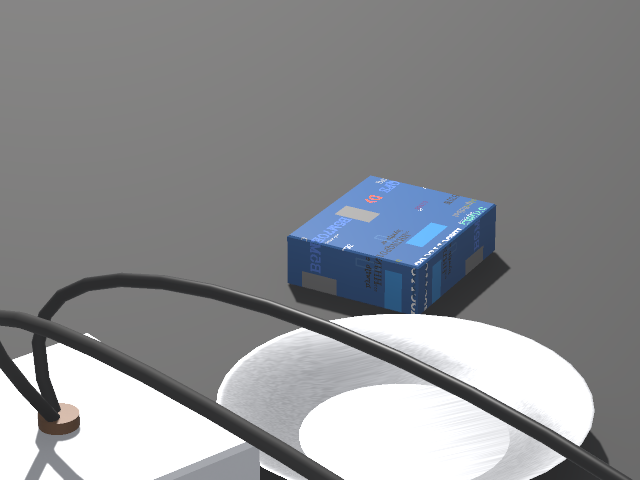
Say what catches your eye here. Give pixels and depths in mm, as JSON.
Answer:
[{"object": "plate", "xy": [404, 411], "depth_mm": 1004}]

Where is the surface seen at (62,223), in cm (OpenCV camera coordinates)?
(-13.2, -0.8, 118.7)

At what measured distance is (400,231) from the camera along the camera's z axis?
43.92 inches

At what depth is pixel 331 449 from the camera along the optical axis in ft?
3.201

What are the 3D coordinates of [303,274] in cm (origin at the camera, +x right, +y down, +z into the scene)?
(-0.8, 1.7, 111.7)

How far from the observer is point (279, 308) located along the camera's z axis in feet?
2.646

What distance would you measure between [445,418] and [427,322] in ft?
0.202

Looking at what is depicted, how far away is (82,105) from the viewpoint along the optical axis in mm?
1330

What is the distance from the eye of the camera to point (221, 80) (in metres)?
1.364

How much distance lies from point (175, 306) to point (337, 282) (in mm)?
78

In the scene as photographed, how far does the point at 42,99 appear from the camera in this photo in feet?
4.392

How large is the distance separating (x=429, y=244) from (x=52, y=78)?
0.352m

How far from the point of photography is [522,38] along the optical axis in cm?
142.5

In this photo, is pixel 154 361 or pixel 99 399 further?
pixel 154 361

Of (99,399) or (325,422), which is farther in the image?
(325,422)

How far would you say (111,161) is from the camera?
125.8 centimetres

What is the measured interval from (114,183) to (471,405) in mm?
301

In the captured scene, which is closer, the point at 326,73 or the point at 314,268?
the point at 314,268
